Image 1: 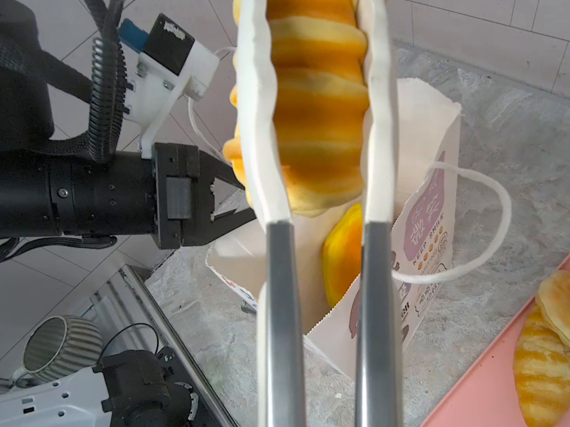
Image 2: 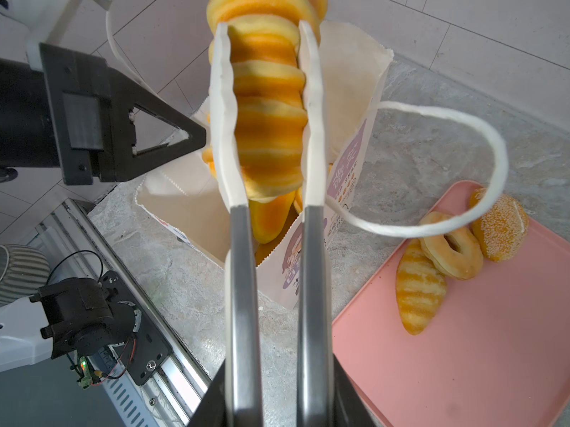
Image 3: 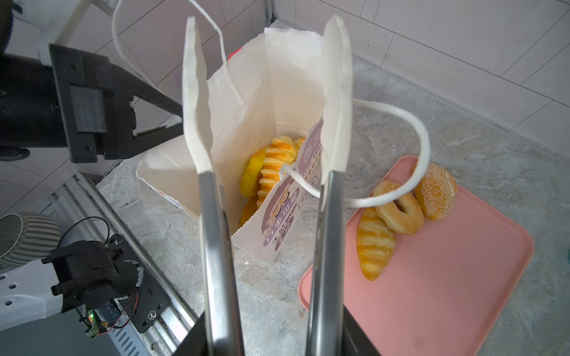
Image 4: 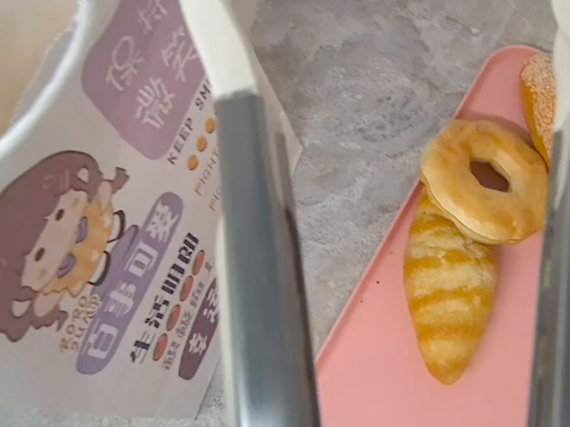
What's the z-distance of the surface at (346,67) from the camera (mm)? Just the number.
517

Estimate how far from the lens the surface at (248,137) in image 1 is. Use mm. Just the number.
89

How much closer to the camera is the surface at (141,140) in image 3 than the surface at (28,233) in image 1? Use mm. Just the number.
62

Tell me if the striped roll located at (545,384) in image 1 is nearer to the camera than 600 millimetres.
Yes.

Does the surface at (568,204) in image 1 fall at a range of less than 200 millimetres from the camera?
No.

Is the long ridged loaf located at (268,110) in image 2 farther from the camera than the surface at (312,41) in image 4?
No.

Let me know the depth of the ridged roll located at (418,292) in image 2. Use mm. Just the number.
343

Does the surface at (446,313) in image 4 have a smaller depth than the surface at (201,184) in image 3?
No.

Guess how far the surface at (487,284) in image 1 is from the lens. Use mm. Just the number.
427

